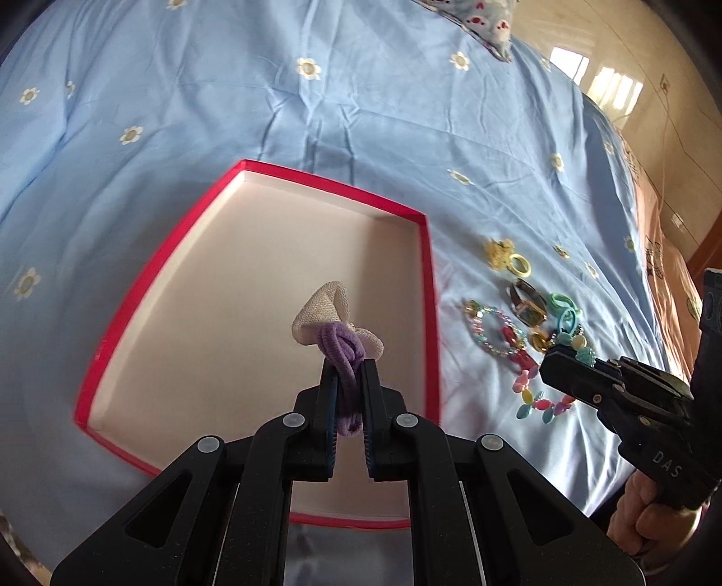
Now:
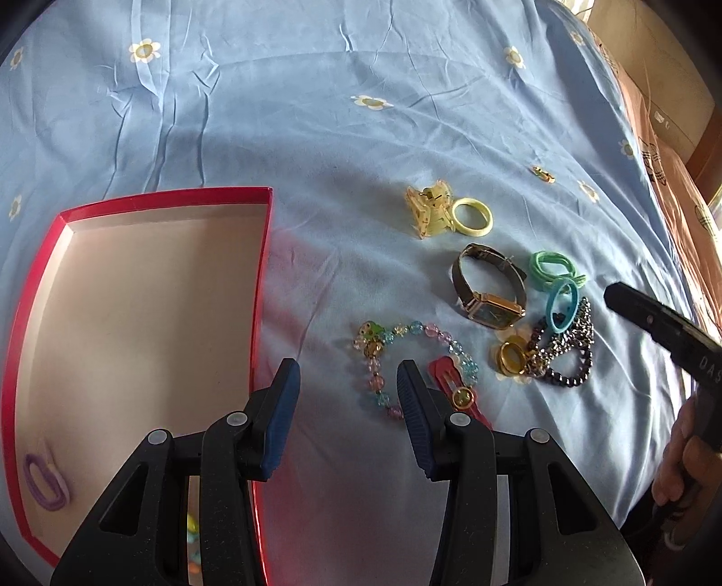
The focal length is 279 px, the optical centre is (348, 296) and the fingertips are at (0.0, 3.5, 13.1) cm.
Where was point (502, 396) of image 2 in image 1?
[536, 358]
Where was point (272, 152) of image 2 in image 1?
[409, 192]
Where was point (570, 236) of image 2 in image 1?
[573, 291]
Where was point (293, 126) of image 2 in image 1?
[416, 179]
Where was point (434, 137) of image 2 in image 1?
[499, 213]
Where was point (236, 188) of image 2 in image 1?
[402, 206]
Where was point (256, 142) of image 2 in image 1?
[397, 181]
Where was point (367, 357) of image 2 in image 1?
[471, 316]
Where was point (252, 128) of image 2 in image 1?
[389, 169]
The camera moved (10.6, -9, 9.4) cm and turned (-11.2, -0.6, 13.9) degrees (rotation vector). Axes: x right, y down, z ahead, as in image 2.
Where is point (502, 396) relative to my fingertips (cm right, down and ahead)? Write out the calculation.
Match in image 1: (536, 358)
Lens distortion: too large to triangulate
Depth: about 14.0 cm
Right of the camera: about 9.2 cm
Down from the camera: about 6.0 cm
From the fingertips = (right, down, depth) - fingertips = (9.2, 6.0, 14.0) - (0.0, 3.5, 13.1) = (9.2, 2.5, 0.9) cm
If I closed now, would that point be between the fingertips? no
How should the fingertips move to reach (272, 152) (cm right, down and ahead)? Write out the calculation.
Match in image 1: (409, 192)
Lens distortion: too large to triangulate
Depth: about 21.7 cm
Right of the camera: about -6.7 cm
Down from the camera: about -12.8 cm
From the fingertips = (right, down, depth) - fingertips = (-6.7, -12.8, 21.7) - (0.0, 3.5, 13.1) = (-6.7, -16.3, 8.6) cm
If I closed now, would that point be between the fingertips? no
